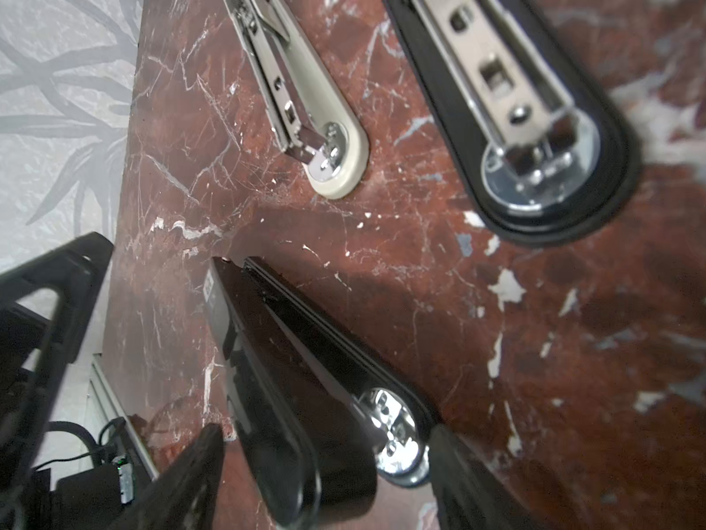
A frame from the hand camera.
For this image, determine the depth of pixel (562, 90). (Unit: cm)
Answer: 6.9
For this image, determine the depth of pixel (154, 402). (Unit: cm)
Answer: 29.8
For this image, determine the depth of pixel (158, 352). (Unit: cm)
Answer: 30.3
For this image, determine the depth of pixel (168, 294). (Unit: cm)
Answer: 29.7
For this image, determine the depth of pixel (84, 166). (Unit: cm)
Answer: 48.0
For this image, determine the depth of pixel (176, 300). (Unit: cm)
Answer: 28.3
